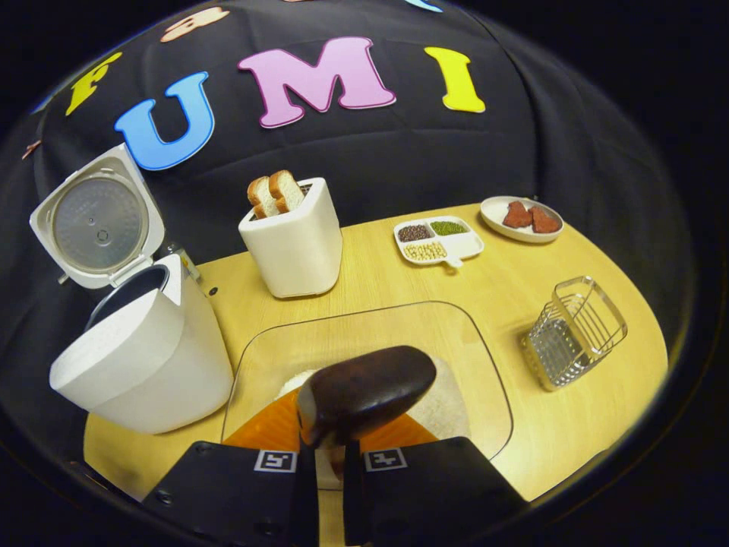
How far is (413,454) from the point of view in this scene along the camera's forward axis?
6.2 cm

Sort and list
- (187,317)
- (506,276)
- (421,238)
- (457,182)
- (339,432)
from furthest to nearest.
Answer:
(457,182) → (421,238) → (506,276) → (187,317) → (339,432)

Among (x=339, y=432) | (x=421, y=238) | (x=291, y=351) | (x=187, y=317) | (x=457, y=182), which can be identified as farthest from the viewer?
(x=457, y=182)

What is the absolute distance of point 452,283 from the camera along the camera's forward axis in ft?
1.189

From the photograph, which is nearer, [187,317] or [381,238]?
[187,317]

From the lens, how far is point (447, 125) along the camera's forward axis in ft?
1.823

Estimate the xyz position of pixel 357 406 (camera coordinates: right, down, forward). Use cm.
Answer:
(-0.1, 4.6, 6.5)

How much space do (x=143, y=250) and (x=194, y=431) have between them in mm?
336

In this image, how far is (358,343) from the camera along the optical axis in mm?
300

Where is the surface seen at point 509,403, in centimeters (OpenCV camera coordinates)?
(16.4, 15.1, 18.9)

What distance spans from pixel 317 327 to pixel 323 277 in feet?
0.300

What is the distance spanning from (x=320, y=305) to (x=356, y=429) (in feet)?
1.043

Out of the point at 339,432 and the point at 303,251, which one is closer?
the point at 339,432

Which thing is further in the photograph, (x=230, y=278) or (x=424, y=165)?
(x=424, y=165)

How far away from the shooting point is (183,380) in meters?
0.169

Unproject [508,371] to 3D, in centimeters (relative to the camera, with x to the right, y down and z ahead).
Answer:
(17.1, 12.2, 22.3)

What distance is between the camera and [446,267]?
1.313 ft

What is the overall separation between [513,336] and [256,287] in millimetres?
448

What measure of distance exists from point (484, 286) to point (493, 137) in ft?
2.090

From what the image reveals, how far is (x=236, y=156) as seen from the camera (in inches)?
19.08

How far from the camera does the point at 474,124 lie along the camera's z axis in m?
0.560

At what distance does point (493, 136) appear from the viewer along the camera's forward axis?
591mm

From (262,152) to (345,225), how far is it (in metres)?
0.326
